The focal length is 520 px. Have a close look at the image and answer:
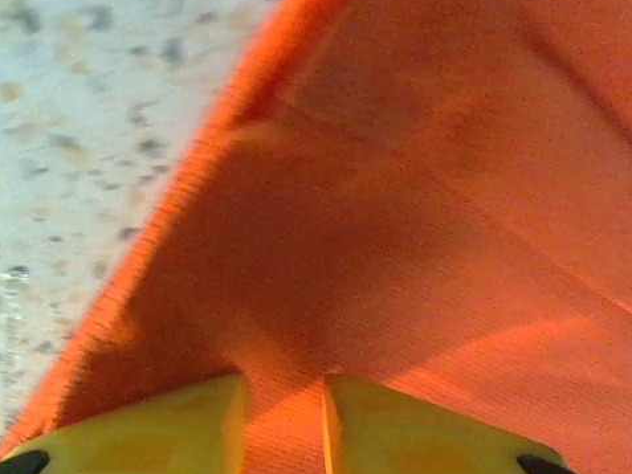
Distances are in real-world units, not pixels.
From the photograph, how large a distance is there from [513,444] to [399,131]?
0.045 meters

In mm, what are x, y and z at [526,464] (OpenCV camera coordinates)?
(25, 27, 65)

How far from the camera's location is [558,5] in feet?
0.251

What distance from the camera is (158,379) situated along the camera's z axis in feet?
0.260

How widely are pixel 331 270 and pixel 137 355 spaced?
1.28 inches

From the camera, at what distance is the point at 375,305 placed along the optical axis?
0.089 meters

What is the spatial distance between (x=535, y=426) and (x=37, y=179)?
0.114m

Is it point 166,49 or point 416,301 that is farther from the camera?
point 416,301

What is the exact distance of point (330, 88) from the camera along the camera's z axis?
0.230 feet

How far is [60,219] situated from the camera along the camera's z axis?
0.222 ft

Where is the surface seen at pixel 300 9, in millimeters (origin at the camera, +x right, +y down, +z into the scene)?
(-2, -29, 65)

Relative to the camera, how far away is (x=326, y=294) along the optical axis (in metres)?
0.085

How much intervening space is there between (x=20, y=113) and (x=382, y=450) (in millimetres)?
62

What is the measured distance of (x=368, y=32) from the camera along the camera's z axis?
0.069 metres

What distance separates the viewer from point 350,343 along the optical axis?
0.091m

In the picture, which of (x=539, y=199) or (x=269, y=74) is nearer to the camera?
(x=269, y=74)

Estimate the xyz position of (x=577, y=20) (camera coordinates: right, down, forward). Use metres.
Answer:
(0.039, -0.033, 0.079)

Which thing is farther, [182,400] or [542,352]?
[542,352]

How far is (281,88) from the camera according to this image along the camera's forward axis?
0.068 meters

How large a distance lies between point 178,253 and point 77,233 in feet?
0.047
